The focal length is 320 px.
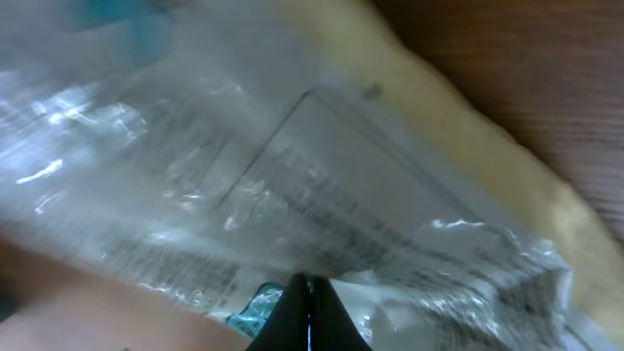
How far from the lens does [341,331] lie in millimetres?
61

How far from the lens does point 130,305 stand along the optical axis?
20.2 centimetres

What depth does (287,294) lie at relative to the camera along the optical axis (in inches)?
3.07

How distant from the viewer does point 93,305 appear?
0.234m

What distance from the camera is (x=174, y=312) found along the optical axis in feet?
0.593

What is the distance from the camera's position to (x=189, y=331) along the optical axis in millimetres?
187

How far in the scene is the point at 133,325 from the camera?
8.60 inches

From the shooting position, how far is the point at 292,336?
0.060m

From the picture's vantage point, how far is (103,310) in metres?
0.229
